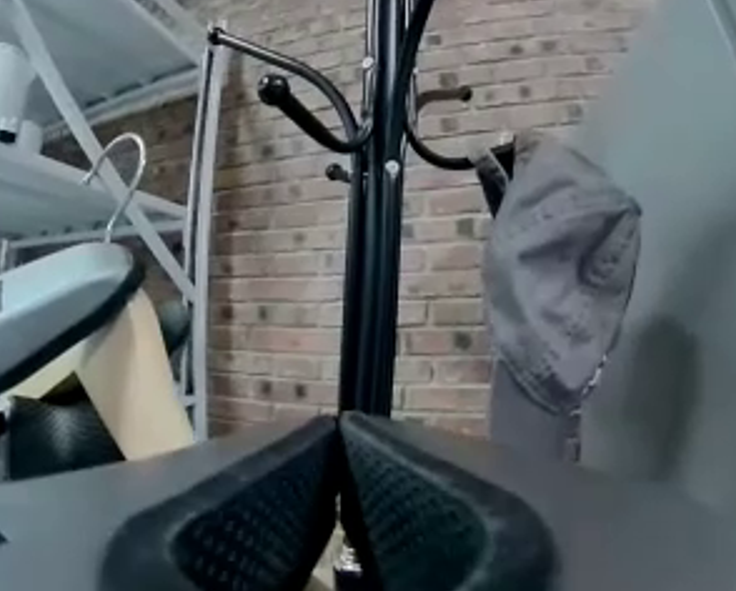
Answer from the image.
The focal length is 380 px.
Locate a rack with one point. (Use "skip" if it's out of view.) -> [376, 176]
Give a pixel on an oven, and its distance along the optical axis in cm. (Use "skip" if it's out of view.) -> skip
How far is it from point [199, 406] over to point [236, 244]? Answer in cm. -> 40.5
